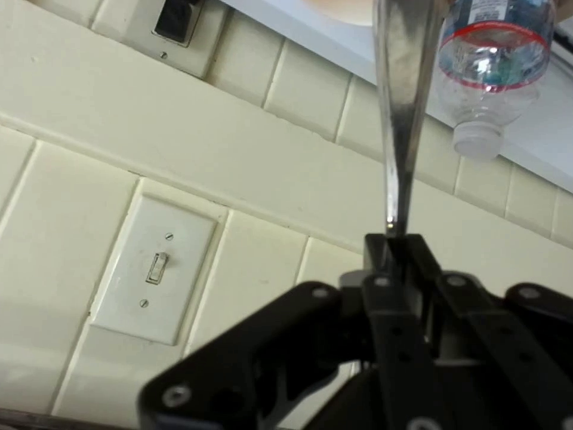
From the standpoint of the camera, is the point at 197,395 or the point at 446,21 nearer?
the point at 197,395

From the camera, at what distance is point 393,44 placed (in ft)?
0.482

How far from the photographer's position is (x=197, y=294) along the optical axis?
0.403 metres

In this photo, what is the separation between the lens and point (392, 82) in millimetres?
151

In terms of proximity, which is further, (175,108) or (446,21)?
(175,108)

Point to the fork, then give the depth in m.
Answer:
(402,102), 0.153 m

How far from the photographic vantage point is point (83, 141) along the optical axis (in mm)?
376

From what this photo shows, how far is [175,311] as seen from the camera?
1.293ft

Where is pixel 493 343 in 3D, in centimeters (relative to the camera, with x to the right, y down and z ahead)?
(4.4, 2.7, 9.0)

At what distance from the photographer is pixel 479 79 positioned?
0.252 meters

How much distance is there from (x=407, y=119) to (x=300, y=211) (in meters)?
0.283

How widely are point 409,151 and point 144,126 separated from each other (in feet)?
0.970

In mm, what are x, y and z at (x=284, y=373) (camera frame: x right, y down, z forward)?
(0, 38, 106)

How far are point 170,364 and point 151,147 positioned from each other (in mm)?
191

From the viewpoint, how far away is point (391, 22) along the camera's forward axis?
0.472 feet

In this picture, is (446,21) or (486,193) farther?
(486,193)

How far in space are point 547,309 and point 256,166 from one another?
33.8 centimetres

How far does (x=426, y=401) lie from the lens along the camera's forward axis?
0.238ft
